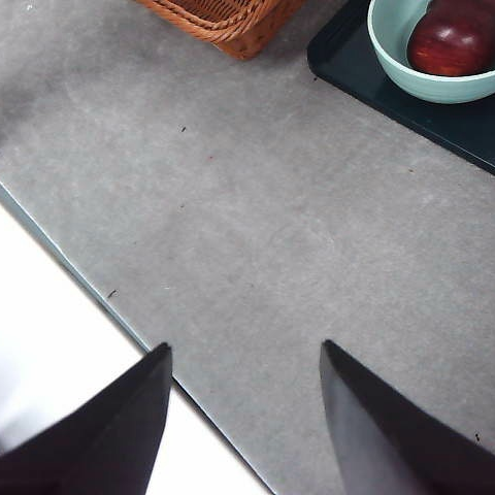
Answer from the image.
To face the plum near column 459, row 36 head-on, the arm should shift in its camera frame up.
